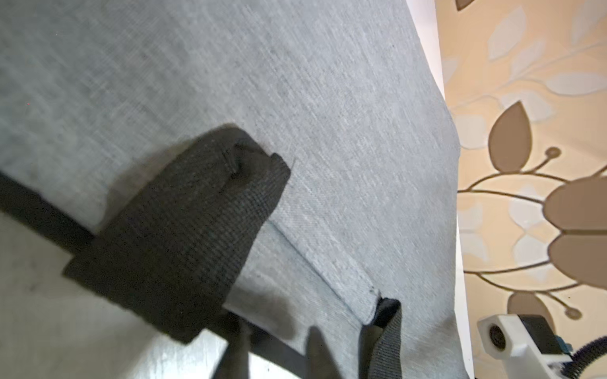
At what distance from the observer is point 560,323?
0.46 m

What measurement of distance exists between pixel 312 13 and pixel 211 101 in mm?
79

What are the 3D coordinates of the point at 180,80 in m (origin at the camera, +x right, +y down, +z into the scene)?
(-0.040, -0.033, 0.082)

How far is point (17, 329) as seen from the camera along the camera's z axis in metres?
0.07

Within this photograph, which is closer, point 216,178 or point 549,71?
point 216,178

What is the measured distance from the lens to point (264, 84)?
107 millimetres

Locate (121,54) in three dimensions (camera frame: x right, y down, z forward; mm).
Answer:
(-51, -36, 70)

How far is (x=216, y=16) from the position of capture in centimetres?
9.5

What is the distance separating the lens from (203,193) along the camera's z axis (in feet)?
0.26

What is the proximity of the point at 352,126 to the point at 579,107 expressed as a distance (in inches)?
18.85

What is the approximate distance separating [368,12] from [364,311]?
0.570 ft

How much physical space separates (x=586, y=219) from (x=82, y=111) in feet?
1.98

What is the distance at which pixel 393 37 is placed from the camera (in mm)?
209

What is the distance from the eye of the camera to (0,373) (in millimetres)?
65

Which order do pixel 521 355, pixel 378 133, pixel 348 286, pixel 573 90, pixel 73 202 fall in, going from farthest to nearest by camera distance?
pixel 573 90
pixel 521 355
pixel 378 133
pixel 348 286
pixel 73 202

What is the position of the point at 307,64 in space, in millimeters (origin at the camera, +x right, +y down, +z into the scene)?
(1, -56, 128)

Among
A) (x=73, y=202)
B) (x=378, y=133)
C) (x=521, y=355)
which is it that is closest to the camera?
(x=73, y=202)

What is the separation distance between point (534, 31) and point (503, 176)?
0.22 metres

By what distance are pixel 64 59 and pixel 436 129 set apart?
29.4cm

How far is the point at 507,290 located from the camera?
1.622 ft

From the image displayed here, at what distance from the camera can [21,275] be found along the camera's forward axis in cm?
6.9

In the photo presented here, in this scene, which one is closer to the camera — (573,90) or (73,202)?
(73,202)

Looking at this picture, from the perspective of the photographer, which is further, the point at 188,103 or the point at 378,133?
the point at 378,133
